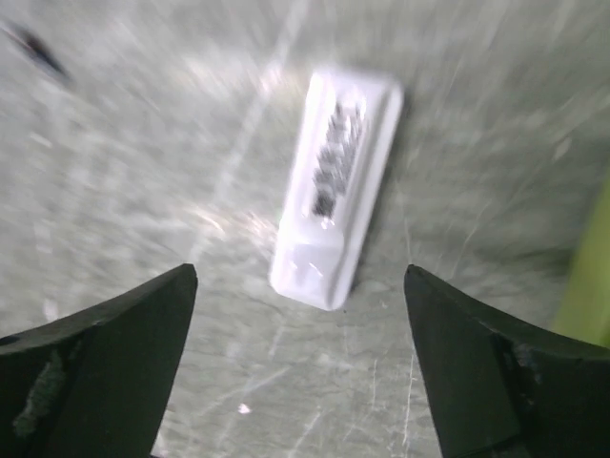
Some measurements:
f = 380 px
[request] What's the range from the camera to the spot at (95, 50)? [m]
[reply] About 0.239 m.
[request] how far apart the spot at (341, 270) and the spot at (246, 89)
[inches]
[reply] About 4.8 in.
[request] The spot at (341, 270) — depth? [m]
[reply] About 0.232 m.
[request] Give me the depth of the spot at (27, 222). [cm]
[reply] About 28.9 cm.
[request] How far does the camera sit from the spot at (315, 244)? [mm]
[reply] About 227 mm.
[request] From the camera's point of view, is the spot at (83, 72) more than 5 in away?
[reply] Yes.
